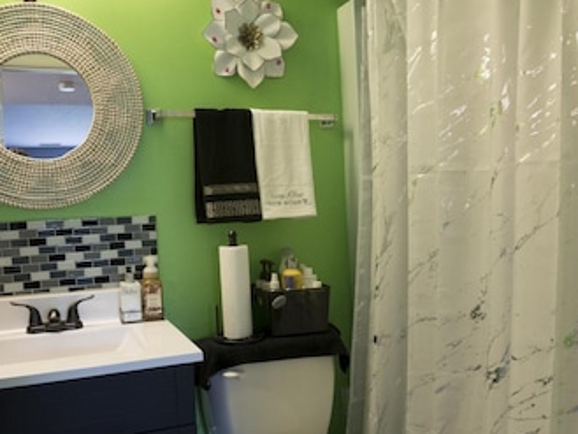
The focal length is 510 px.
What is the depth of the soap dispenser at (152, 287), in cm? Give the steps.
Endpoints: (149, 254), (154, 320)
True size ≈ 23.0 cm
Size in pixels = sqrt((154 - 149)^2 + (320 - 254)^2) = 66 px
Depth = focal length * true size / size in pixels = 510 * 23.0 / 66 = 177.7 cm
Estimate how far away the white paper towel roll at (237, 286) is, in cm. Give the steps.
Endpoints: (233, 244), (238, 340)
True size ≈ 33.2 cm
Size in pixels = sqrt((238 - 233)^2 + (340 - 244)^2) = 96 px
Depth = focal length * true size / size in pixels = 510 * 33.2 / 96 = 176.4 cm
